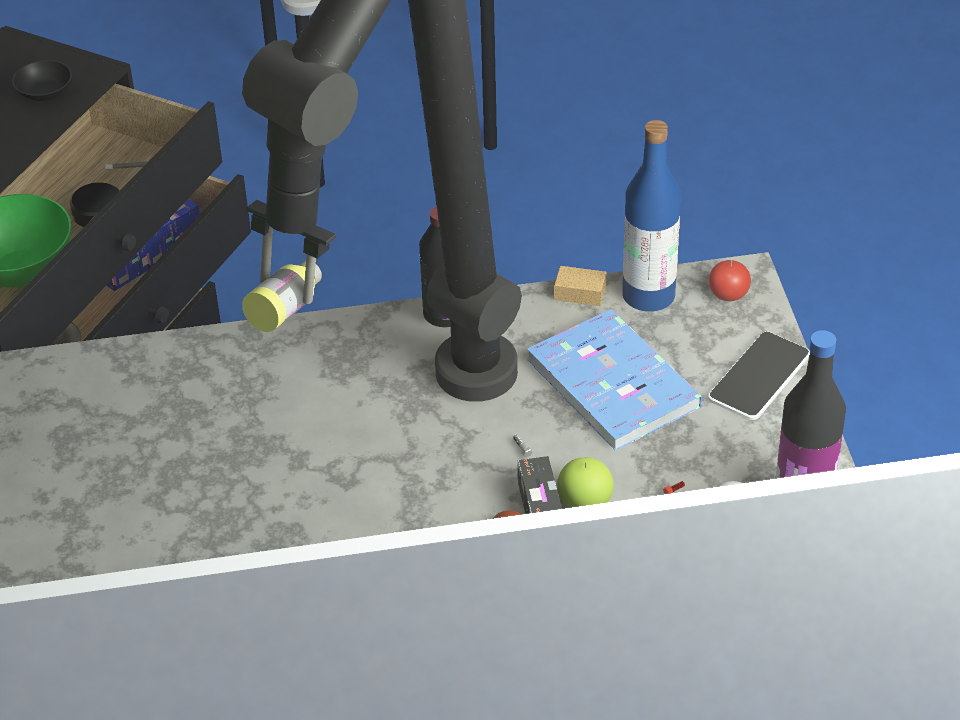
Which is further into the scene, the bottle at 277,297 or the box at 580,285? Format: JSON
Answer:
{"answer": "box"}
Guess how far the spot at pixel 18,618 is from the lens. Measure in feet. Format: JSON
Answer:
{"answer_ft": 6.7}
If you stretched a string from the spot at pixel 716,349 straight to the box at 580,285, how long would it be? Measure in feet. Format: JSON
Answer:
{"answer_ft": 0.7}
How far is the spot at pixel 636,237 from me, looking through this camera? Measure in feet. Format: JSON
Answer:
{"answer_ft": 9.4}
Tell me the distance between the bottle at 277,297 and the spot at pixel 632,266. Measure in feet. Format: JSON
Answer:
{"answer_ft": 2.2}
